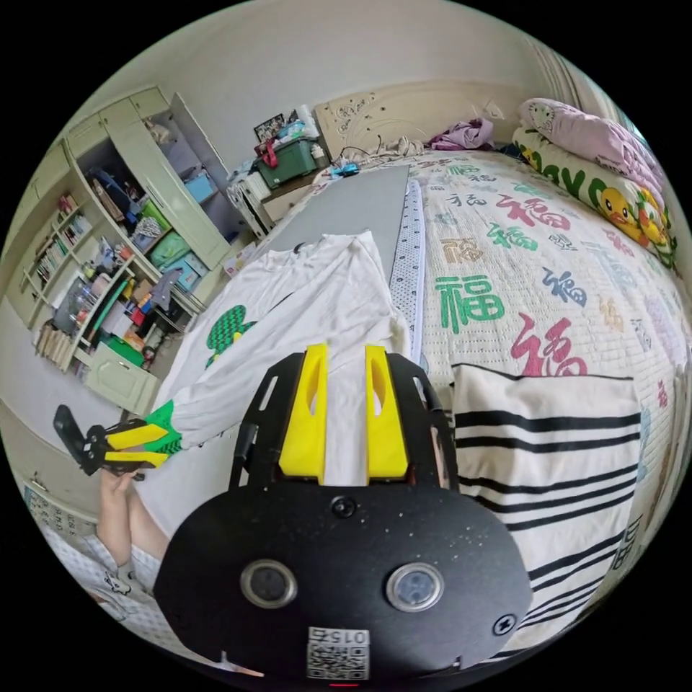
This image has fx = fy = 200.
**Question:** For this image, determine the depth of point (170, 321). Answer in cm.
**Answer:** About 151.5 cm

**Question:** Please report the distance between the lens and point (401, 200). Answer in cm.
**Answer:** About 53.9 cm

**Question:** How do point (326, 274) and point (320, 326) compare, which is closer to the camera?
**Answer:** Point (320, 326)

